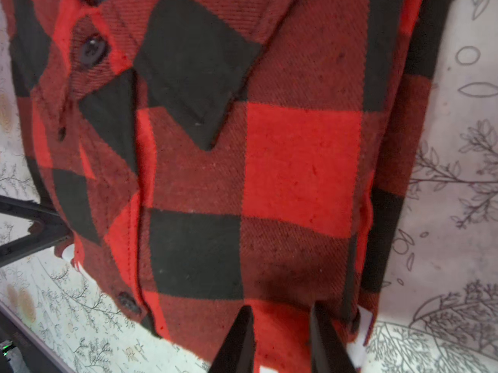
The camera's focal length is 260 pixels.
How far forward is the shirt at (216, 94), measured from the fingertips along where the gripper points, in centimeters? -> Estimated 2.9 centimetres.
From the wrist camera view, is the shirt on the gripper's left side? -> Yep.
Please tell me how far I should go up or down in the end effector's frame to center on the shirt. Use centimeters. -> Should be 7.1 centimetres up.
